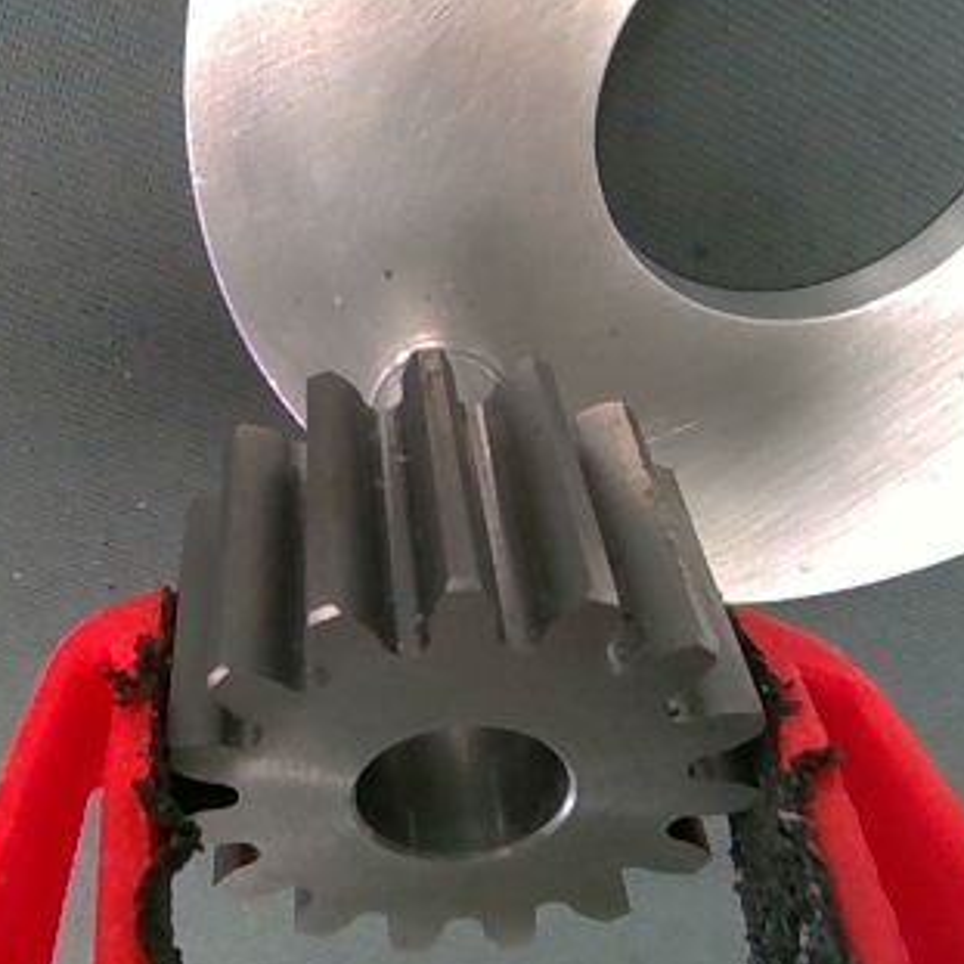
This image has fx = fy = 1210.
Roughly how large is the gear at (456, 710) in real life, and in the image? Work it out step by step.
Real size ≈ 4.3 cm
Endpoints: (328, 375), (535, 913)
Size in the image = √((535 − 328)² + (913 − 375)²) = 576 px
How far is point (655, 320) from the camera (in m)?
0.143
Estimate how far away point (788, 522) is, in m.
0.158
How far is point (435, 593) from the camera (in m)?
0.075
